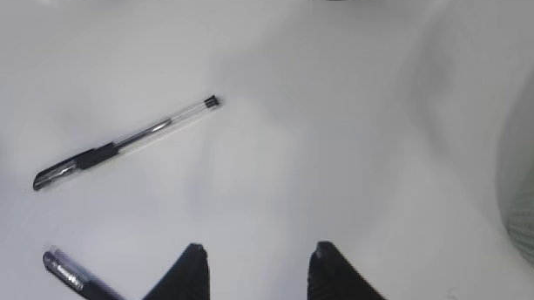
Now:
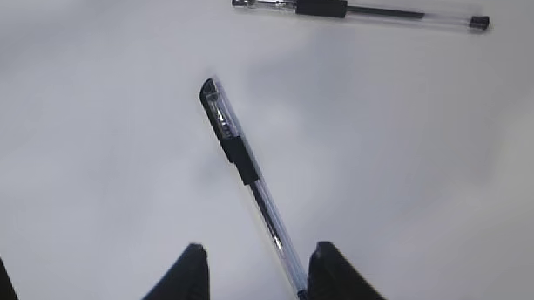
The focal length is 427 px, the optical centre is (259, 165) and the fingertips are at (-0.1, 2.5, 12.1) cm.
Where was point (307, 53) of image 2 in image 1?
[109, 191]
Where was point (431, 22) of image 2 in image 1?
[180, 120]
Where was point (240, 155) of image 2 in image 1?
[98, 294]
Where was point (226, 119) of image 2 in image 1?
[74, 274]
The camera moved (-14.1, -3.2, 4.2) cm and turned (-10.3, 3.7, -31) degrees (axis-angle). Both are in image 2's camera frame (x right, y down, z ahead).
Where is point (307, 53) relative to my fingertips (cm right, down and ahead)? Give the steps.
Match in image 1: (109, 191)
Lens distortion: small
Without the rotation = (109, 191) rotated by (10.3, -3.7, 31) degrees = (104, 25)
Parallax in x = 104 − 307 = -203 px
Pixels from centre = 104 − 259 = -155 px
Depth = (focal length × move right − pixels from centre × move ahead) ÷ parallax = (427 × (-14.1) − (-155) × 4.2) ÷ (-203) = (-6020.7 − (-651)) ÷ (-203) = -5369.7 ÷ (-203) = 26.5 cm
Right of the camera = (x − centre x) × depth ÷ focal length = (307 − 259) × 26.5 ÷ 427 = 3.0 cm
Down from the camera = (y − centre y) × depth ÷ focal length = (53 − 165) × 26.5 ÷ 427 = -7.0 cm
From the fingertips = (right, down, depth) − fingertips = (3.0, -7.0, 26.5) − (-0.1, 2.5, 12.1) = (3.1, -9.5, 14.4) cm
If I closed now, would that point be between the fingertips? no
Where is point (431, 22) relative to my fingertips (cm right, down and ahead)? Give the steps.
Match in image 1: (180, 120)
Lens distortion: small
Without the rotation = (180, 120) rotated by (10.3, -3.7, 31) degrees = (206, -2)
Parallax in x = 206 − 431 = -225 px
Pixels from centre = 206 − 259 = -53 px
Depth = (focal length × move right − pixels from centre × move ahead) ÷ parallax = (427 × (-14.1) − (-53) × 4.2) ÷ (-225) = (-6020.7 − (-222.6)) ÷ (-225) = -5798.1 ÷ (-225) = 25.8 cm
Right of the camera = (x − centre x) × depth ÷ focal length = (431 − 259) × 25.8 ÷ 427 = 10.4 cm
Down from the camera = (y − centre y) × depth ÷ focal length = (22 − 165) × 25.8 ÷ 427 = -8.6 cm
From the fingertips = (right, down, depth) − fingertips = (10.4, -8.6, 25.8) − (-0.1, 2.5, 12.1) = (10.5, -11.1, 13.7) cm
If I closed now, would that point be between the fingertips? no
